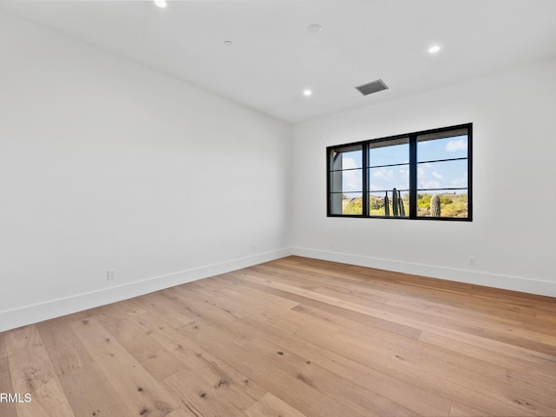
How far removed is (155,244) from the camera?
331cm

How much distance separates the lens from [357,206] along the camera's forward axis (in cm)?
484

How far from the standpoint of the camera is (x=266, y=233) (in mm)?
5005

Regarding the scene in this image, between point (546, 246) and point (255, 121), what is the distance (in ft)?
14.8

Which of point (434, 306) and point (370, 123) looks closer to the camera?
point (434, 306)

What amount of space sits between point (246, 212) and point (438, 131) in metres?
3.30

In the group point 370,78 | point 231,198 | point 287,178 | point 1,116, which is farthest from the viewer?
point 287,178

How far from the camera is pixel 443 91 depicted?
378 centimetres

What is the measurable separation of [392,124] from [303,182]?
6.52 feet

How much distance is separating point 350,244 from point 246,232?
6.32 ft

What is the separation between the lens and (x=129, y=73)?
121 inches

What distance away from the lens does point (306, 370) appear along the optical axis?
1.73 meters

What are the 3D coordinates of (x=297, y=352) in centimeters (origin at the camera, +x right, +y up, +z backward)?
(15, -109, -195)

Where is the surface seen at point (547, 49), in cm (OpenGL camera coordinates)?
(300, 177, -290)

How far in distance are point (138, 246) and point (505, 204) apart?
4.72 meters

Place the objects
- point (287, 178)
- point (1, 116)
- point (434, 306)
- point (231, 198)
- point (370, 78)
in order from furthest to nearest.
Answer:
point (287, 178) → point (231, 198) → point (370, 78) → point (434, 306) → point (1, 116)

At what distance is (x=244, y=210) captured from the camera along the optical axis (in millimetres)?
4561

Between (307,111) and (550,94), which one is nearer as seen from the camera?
(550,94)

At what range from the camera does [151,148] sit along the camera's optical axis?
327 centimetres

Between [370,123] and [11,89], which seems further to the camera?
[370,123]

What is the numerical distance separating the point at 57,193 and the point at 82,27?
1662mm

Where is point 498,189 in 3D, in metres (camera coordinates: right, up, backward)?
(2.89, 0.24, -3.41)

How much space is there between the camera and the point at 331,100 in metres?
4.28
